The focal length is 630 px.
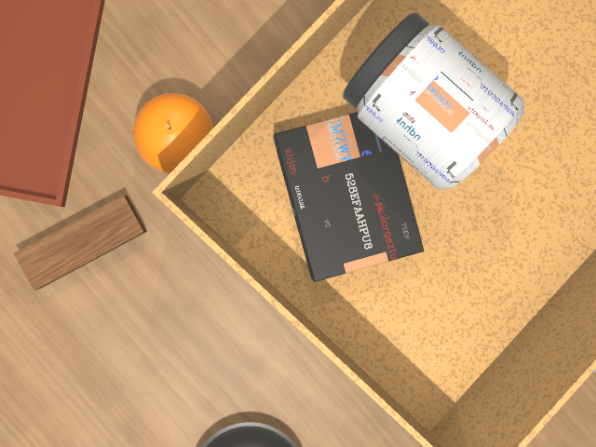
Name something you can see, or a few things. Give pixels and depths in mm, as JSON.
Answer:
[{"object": "block", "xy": [80, 242], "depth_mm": 505}, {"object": "jar", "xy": [433, 101], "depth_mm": 427}, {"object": "box", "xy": [346, 196], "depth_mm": 510}]

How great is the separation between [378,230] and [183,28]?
0.235 metres

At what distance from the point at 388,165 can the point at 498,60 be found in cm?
14.1

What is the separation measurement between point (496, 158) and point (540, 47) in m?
0.105

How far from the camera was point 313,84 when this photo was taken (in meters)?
0.535

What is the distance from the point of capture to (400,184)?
51.3cm

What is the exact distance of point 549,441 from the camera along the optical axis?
555 millimetres

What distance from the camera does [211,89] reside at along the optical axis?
53.1 centimetres

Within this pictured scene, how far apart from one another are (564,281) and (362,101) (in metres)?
0.252

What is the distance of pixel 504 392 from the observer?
19.48 inches

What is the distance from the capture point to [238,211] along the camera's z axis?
53.0 centimetres

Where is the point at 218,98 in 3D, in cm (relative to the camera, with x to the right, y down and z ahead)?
(-6.7, -10.6, 53.1)

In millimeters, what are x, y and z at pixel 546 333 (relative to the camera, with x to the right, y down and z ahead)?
(201, 89, 512)

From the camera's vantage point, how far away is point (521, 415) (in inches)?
17.83

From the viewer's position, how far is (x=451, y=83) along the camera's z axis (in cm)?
42.7
